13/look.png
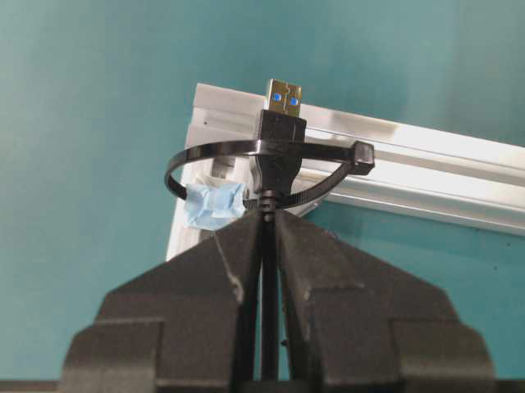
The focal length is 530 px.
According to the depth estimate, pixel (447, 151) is 194 millimetres from the camera.
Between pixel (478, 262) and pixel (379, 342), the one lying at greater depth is pixel (478, 262).
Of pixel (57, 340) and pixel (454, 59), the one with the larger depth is pixel (454, 59).
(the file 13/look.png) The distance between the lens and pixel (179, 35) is 233 millimetres.
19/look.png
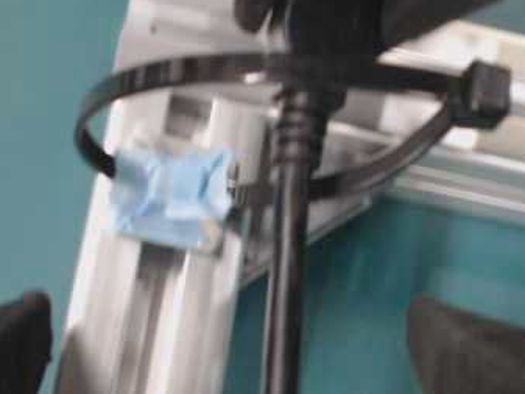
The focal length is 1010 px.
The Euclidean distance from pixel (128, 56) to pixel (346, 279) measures 60 millimetres.
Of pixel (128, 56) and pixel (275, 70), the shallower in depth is pixel (275, 70).
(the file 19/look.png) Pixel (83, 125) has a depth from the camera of 144 millimetres.
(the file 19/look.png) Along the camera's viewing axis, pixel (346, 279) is 198 millimetres out.
